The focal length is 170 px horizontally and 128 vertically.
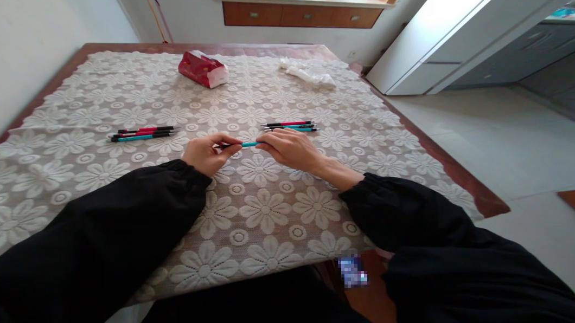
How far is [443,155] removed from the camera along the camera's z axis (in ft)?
1.564

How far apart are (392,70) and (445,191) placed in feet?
6.528

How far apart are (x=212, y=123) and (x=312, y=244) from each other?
38.2cm

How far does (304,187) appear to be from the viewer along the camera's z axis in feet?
1.124

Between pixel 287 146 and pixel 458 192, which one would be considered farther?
pixel 458 192

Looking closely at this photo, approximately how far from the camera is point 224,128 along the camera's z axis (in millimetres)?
381

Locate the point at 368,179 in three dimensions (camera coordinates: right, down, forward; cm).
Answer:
(13.3, 4.0, 31.3)

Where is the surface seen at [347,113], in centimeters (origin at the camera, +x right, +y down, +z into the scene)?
(16.4, -18.0, 49.5)

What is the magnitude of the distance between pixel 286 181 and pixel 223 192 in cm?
12.2

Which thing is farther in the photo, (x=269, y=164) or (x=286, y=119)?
(x=286, y=119)

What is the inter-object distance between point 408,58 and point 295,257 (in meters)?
2.178

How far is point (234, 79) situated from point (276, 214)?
1.731ft

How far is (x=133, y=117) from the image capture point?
1.116 feet

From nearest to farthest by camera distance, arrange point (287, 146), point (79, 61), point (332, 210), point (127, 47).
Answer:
point (287, 146), point (332, 210), point (79, 61), point (127, 47)

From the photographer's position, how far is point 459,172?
1.484 ft

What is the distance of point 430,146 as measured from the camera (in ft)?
1.597

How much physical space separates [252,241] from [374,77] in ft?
8.149

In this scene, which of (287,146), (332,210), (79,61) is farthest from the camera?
(79,61)

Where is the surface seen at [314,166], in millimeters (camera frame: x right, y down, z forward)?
(45, 11, 311)

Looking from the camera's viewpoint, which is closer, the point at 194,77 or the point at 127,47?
the point at 194,77

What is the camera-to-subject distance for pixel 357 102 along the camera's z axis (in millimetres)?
539

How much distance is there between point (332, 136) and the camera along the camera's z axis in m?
0.434

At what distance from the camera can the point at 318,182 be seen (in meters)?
0.356
